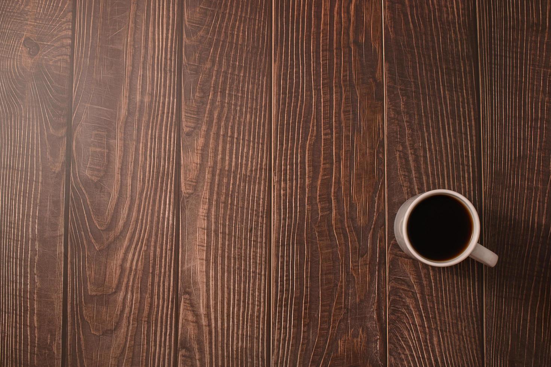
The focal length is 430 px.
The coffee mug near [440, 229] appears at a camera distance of 0.455 m.
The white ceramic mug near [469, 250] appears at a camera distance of 0.437 m.
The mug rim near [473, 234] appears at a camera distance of 0.440 m.
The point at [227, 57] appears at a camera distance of 0.488 m.
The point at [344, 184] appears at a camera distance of 0.491 m.
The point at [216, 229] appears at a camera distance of 0.480 m.
